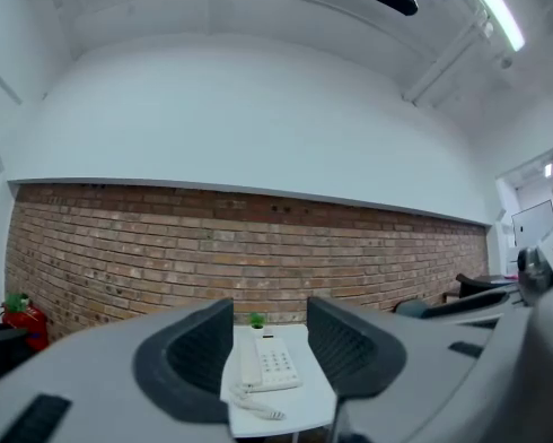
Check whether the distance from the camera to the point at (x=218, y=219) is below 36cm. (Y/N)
N.

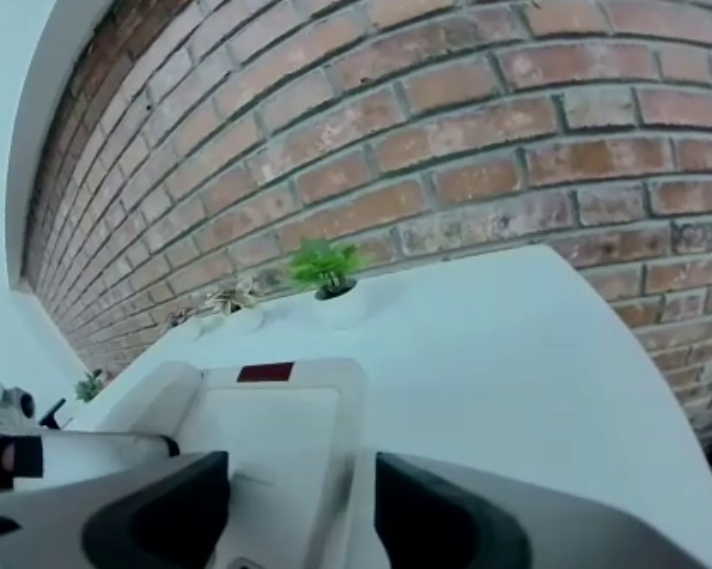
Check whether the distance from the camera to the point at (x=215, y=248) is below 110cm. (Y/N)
Y.

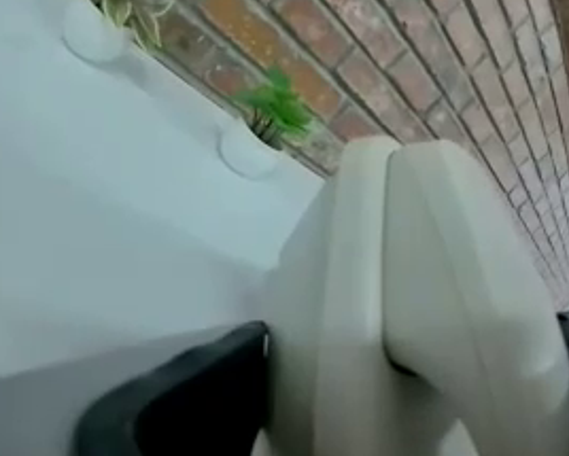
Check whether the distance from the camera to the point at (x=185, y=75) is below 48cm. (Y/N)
Y.

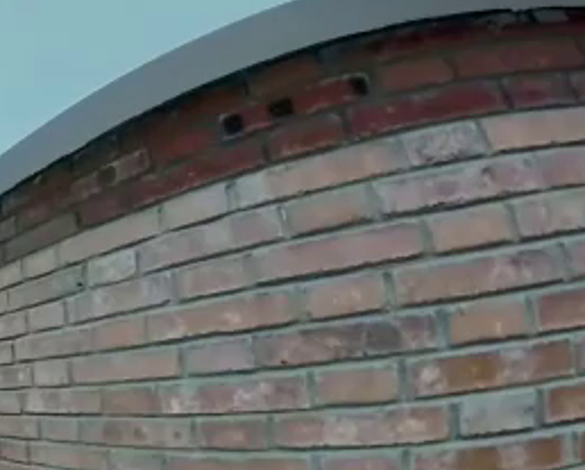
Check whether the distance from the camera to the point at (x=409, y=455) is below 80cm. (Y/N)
Y.

